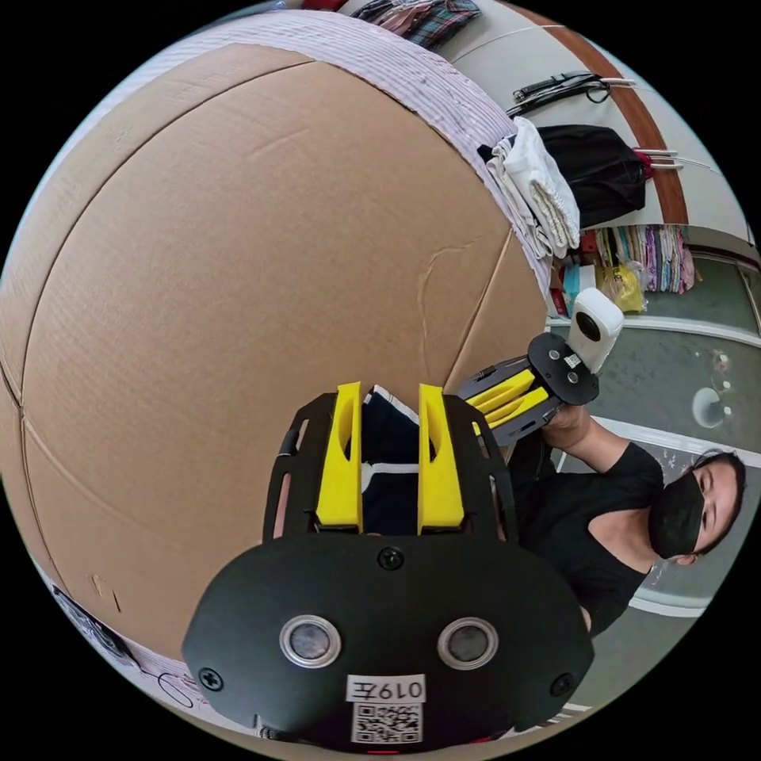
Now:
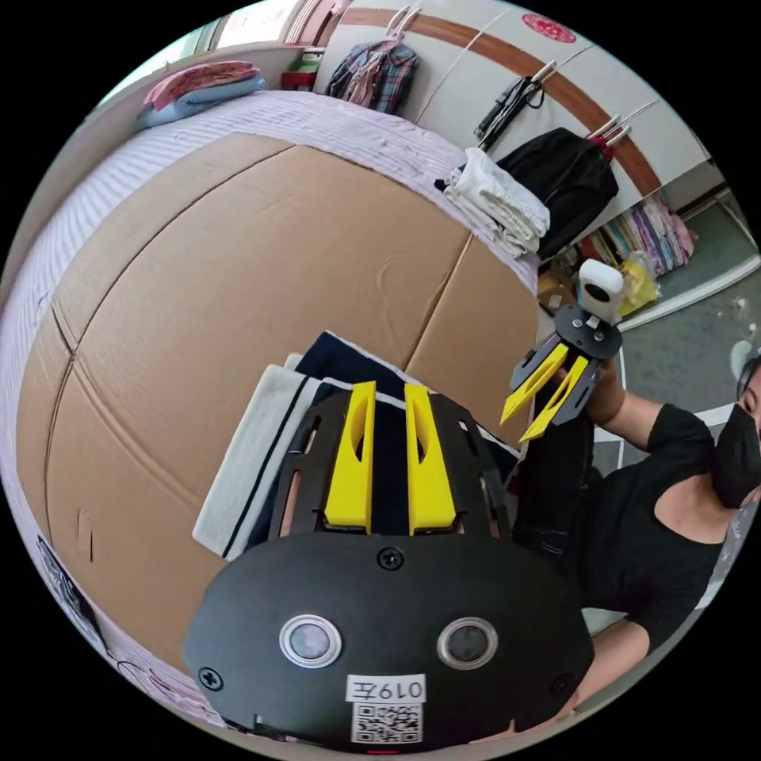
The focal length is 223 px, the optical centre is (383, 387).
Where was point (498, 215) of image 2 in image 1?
[539, 210]
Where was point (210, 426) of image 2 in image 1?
[227, 505]
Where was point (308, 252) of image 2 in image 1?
[329, 239]
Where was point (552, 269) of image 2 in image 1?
hidden
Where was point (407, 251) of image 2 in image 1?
[451, 251]
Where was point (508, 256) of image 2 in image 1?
[533, 256]
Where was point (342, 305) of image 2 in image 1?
[376, 336]
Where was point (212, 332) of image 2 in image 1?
[193, 382]
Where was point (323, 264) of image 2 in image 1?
[352, 265]
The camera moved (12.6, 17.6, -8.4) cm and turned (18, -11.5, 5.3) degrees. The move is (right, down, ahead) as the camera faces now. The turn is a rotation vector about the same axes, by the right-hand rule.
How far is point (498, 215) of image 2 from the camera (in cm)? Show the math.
Match in image 1: (539, 210)
Lens distortion: too large to triangulate
Depth by eye ≈ 59.8 cm
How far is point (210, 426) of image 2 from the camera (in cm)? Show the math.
Match in image 1: (227, 505)
Lens distortion: too large to triangulate
Depth by eye ≈ 28.2 cm
